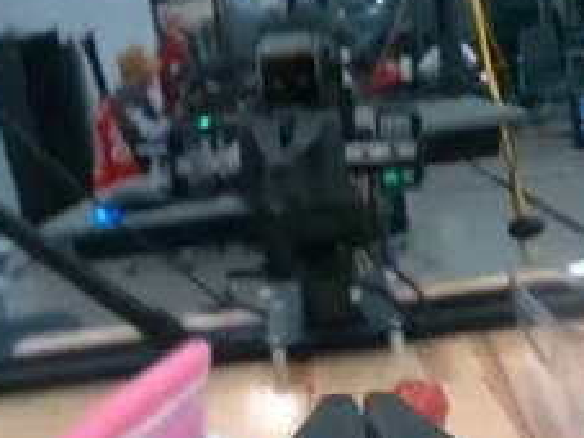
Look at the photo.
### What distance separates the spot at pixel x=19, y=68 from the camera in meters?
About 5.81 metres.

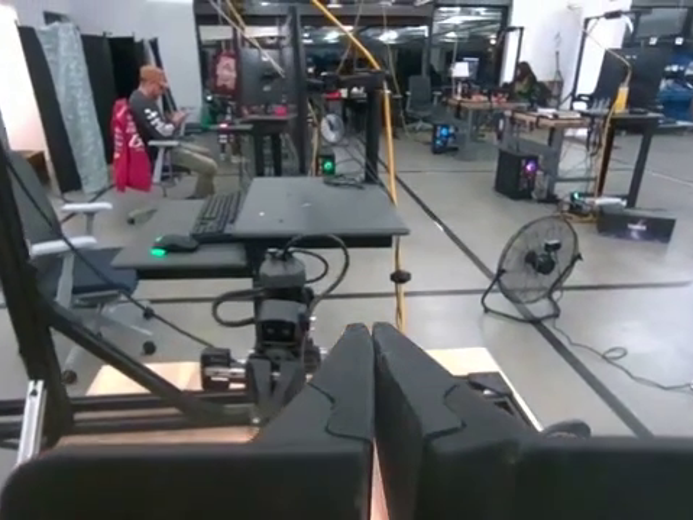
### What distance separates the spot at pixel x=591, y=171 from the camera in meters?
About 5.08 metres.

